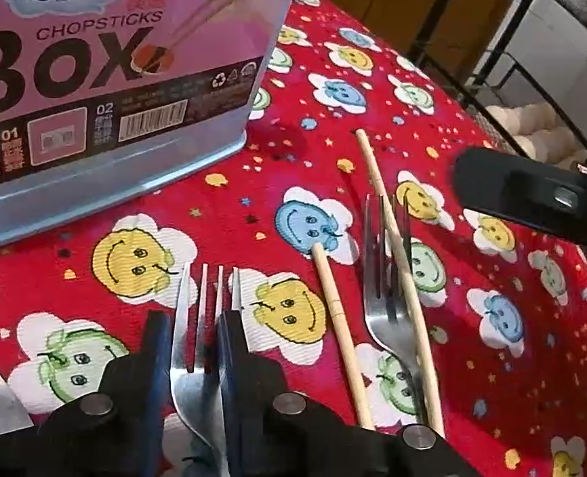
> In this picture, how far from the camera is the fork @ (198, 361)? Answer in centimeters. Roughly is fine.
12 centimeters
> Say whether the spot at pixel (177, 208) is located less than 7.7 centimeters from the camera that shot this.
No
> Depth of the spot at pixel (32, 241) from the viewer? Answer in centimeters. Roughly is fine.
12 centimeters
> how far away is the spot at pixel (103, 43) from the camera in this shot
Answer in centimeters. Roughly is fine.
9 centimeters
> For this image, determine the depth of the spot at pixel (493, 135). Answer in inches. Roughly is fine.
16 inches
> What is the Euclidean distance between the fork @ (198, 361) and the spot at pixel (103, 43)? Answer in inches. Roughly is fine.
4 inches
